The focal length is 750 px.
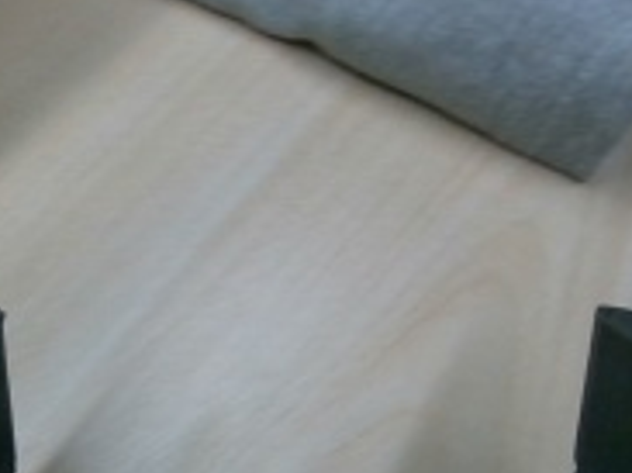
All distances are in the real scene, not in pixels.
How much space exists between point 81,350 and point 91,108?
5.8 centimetres

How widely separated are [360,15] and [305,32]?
0.044ft

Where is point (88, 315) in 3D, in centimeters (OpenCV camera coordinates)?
(-3.9, 1.4, 12.4)

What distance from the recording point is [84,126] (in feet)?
0.50

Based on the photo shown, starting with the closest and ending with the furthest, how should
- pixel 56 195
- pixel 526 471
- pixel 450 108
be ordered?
pixel 526 471 < pixel 56 195 < pixel 450 108

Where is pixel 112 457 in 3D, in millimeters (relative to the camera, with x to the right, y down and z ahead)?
(-31, 34, 110)

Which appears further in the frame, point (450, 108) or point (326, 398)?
point (450, 108)

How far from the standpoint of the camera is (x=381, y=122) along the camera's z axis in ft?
0.53

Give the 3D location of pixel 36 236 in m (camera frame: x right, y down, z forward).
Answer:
(-0.052, 0.000, 0.133)

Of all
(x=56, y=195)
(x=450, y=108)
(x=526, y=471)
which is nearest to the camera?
(x=526, y=471)

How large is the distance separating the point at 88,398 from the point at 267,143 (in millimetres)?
65

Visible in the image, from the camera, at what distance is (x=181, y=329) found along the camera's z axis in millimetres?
124

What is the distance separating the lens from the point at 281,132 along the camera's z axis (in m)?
0.16

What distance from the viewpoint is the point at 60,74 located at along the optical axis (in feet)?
0.53

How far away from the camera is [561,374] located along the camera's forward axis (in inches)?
5.04

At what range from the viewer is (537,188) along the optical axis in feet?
0.50

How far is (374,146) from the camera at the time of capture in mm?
156

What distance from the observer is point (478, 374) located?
126 mm

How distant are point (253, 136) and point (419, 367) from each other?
5.9cm

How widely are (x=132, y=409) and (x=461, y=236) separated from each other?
6.8cm

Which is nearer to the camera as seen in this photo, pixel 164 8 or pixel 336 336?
pixel 336 336

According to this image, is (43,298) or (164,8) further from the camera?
(164,8)
